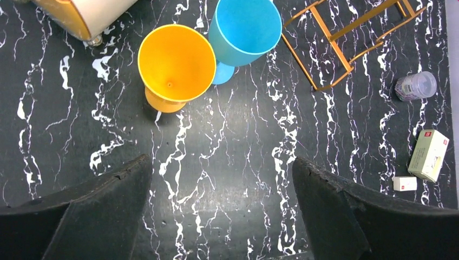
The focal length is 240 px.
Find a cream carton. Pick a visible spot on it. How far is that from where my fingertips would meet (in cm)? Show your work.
Where the fingertips would meet: at (221, 160), depth ≈ 14.9 cm
Cream carton: at (428, 154), depth ≈ 53.7 cm
Forward = object depth − fingertip depth = 53.7 − 14.9 = 38.8 cm
Right of the fingertips ≈ 47.6 cm
Down from the fingertips ≈ 3.4 cm
Straight-line distance = √(forward² + right² + down²) = √(38.8² + 47.6² + 3.4²) = 61.5 cm
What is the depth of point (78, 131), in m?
0.365
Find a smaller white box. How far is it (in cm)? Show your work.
Position in the image: (404, 183)
Edges: (393, 183), (417, 183)
Span in pixels = 417 − 393 = 24 px
Actual span ≈ 5.9 cm
Distance from the camera = focal length × actual span ÷ span in pixels = 240 × 5.9 ÷ 24 = 59.0 cm
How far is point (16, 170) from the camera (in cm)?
34.0
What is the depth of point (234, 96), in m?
0.443
